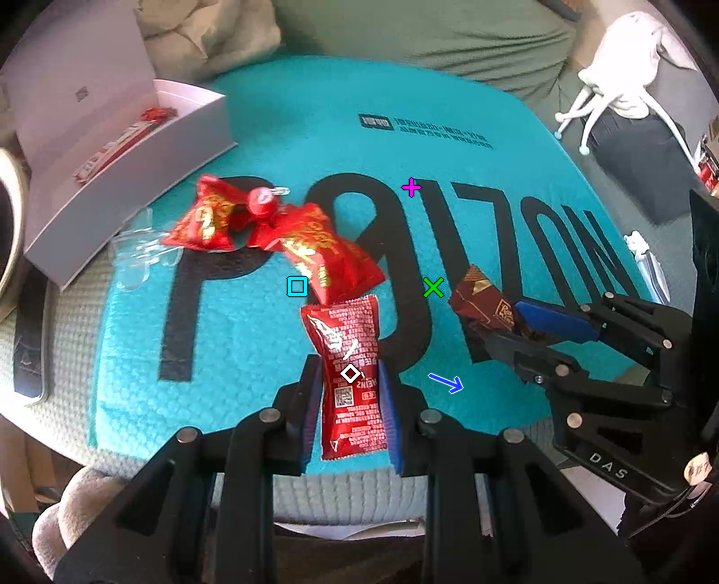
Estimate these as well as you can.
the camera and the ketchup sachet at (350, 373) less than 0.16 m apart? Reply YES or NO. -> YES
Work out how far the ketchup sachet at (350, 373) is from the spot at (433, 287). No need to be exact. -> 0.10 m
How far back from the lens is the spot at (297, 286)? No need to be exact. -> 0.17 m
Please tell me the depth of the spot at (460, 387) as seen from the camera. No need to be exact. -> 0.15 m
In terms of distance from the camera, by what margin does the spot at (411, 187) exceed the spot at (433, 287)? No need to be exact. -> 0.04 m
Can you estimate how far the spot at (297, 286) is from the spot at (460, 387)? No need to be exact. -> 0.12 m
